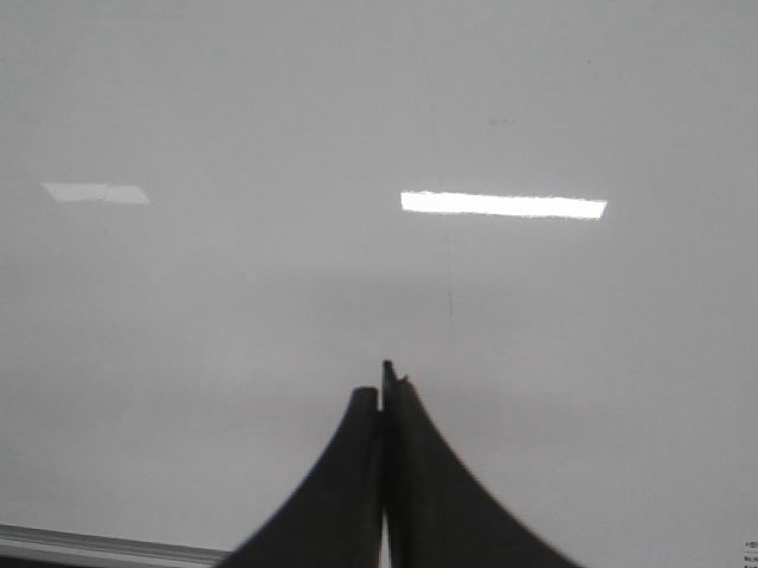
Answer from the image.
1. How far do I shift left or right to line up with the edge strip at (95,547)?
left: 6.6 inches
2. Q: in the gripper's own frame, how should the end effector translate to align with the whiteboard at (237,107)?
left: 3.1 inches; up: 1.7 inches
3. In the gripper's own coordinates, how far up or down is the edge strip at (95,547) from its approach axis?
down: 8.0 inches
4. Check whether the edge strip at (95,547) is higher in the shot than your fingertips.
no
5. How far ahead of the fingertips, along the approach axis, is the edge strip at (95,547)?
about 6.6 inches
